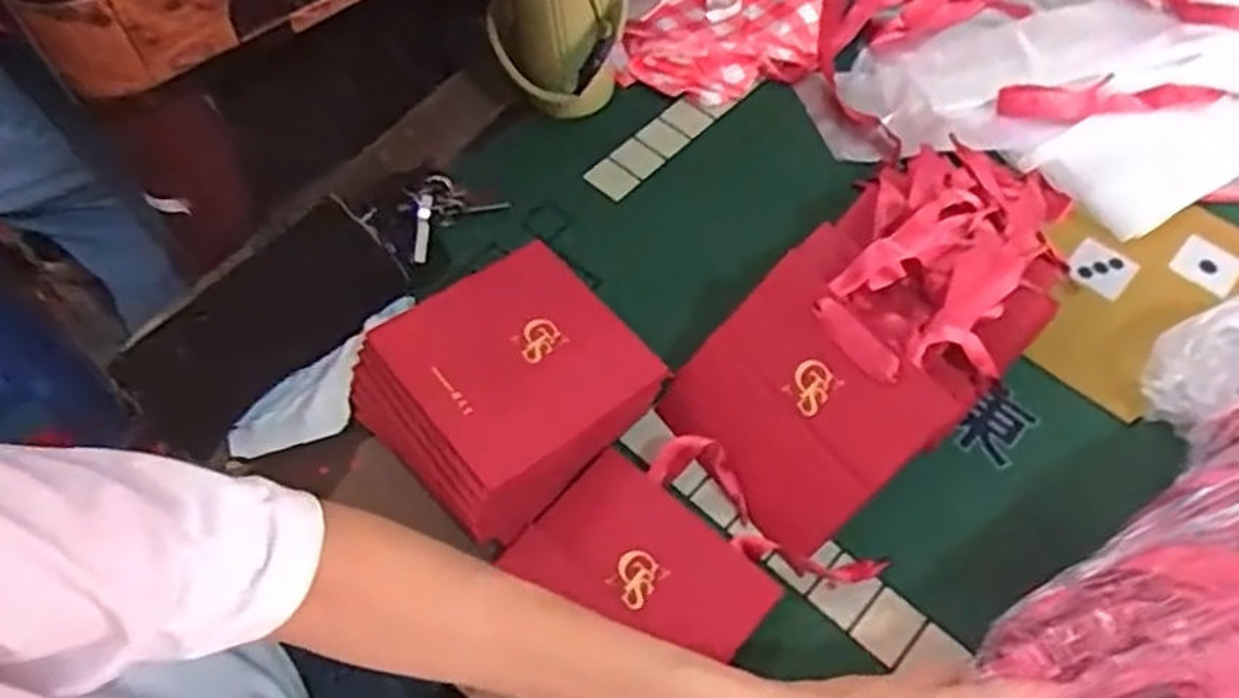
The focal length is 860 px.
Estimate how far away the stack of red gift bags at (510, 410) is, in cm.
56.5
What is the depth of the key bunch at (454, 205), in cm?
66.4
